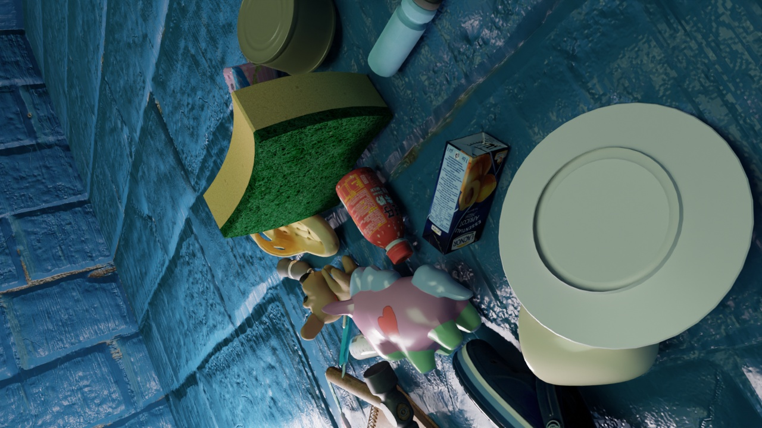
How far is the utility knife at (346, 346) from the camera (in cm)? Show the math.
Opposite edges: (347, 316), (342, 377)
Real span across the view ~ 9.9 cm
Apparent span = sqrt((347 - 342)**2 + (377 - 316)**2) = 61 px
Focal length ~ 550 px
Depth = focal length * real span / apparent span = 550 * 9.9 / 61 = 89.3 cm
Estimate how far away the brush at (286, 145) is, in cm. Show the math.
Opposite edges: (367, 76), (224, 236)
Real span across the view ~ 29.3 cm
Apparent span = sqrt((367 - 224)**2 + (236 - 76)**2) = 215 px
Depth = focal length * real span / apparent span = 550 * 29.3 / 215 = 75.0 cm
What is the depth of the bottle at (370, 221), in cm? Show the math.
Opposite edges: (350, 171), (404, 261)
Real span across the view ~ 14.3 cm
Apparent span = sqrt((404 - 350)**2 + (261 - 171)**2) = 105 px
Depth = focal length * real span / apparent span = 550 * 14.3 / 105 = 74.9 cm
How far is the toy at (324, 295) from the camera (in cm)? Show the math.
Opposite edges: (349, 256), (305, 340)
Real span across the view ~ 15.2 cm
Apparent span = sqrt((349 - 305)**2 + (340 - 256)**2) = 95 px
Depth = focal length * real span / apparent span = 550 * 15.2 / 95 = 88.0 cm
